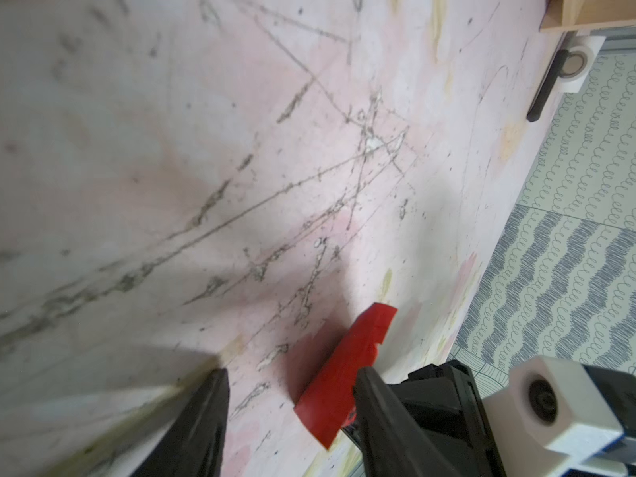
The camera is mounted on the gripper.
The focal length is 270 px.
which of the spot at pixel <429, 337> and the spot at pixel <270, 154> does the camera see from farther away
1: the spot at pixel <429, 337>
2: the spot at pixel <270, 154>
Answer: 1
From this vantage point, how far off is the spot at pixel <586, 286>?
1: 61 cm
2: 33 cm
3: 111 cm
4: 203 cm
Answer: 1
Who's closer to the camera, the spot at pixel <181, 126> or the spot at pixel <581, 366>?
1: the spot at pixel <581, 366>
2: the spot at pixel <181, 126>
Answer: 2
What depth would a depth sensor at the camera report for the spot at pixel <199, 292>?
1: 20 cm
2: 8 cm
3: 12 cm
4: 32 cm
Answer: 2
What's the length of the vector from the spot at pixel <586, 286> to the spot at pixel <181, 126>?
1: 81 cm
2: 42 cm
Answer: 1
